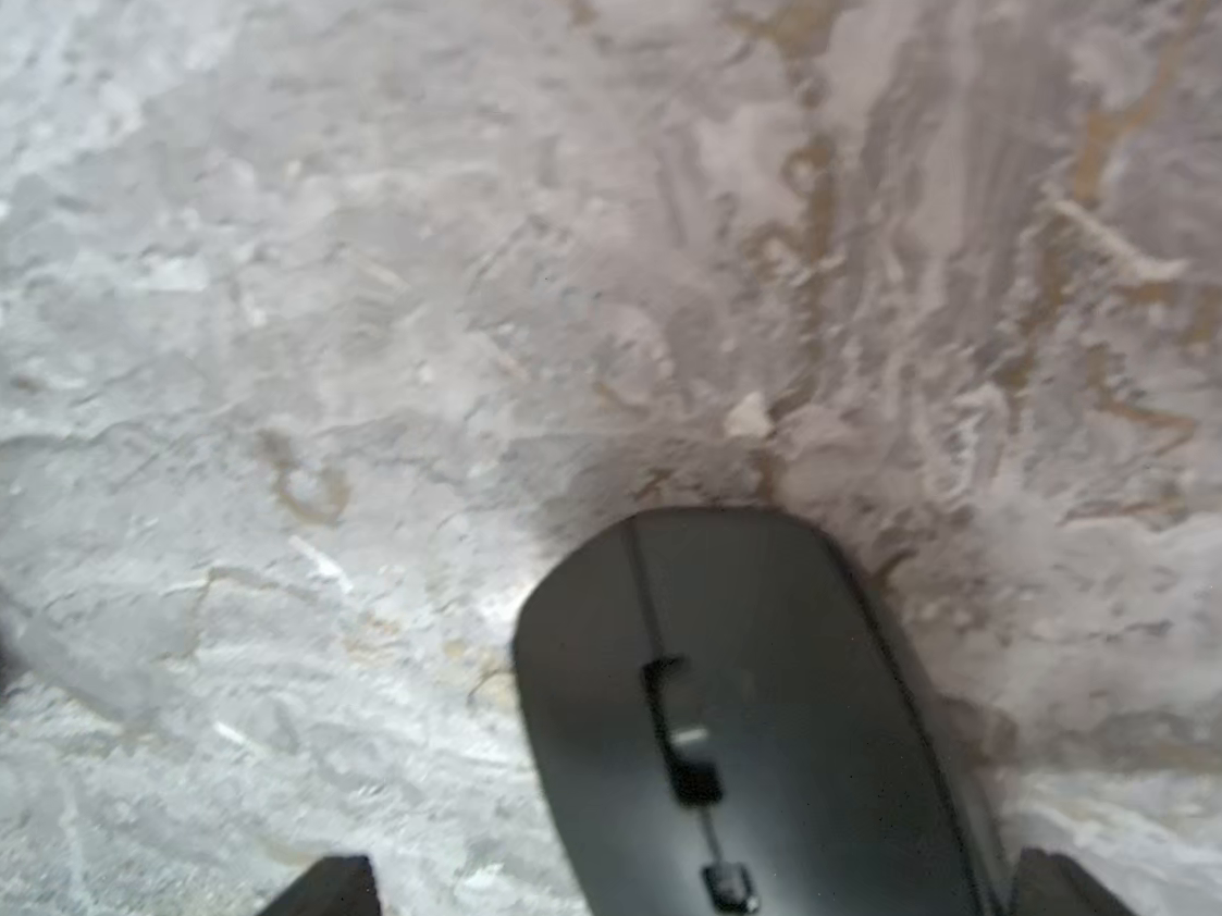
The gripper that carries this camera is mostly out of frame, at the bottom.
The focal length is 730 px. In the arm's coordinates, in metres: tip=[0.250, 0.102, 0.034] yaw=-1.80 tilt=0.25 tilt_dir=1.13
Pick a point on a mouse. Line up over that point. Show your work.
Mouse: at (774, 824)
Going straight down, the gripper lands at: (704, 893)
Offset right in the image ≈ 0.008 m
Offset up in the image ≈ 0.013 m
Image right, in the arm's axes = (cos(yaw), sin(yaw)) = (cos(-1.80), sin(-1.80)) = (-0.227, -0.974)
Image up, in the arm's axes = (-sin(yaw), cos(yaw)) = (0.974, -0.227)
Move = offset right × image right + offset up × image up = 0.008 × (-0.227, -0.974) + 0.013 × (0.974, -0.227) = (0.011, -0.011) m
Goal = tip + move = (0.250, 0.102) + (0.011, -0.011) = (0.261, 0.091) m
Length of the move = √(0.011² + (-0.011)²) = 0.016 m
Lined up to begin with (within 0.02 m)? 0.016 < 0.02, so yes
